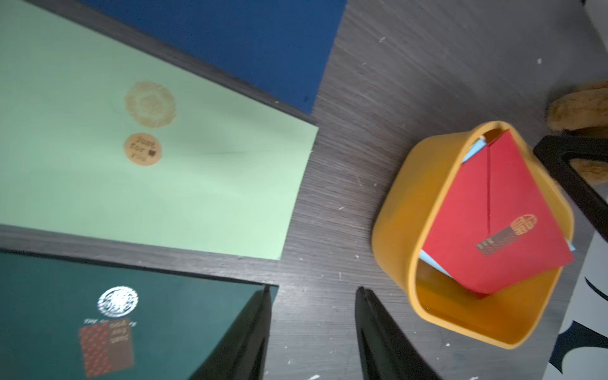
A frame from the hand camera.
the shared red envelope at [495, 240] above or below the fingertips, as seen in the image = Above.
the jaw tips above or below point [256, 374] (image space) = Above.
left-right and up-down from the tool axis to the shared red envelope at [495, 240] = Right 184 millimetres, down 53 millimetres.
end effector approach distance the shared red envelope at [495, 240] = 100 millimetres.
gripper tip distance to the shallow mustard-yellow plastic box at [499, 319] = 269 millimetres.
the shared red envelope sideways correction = Right 184 millimetres.
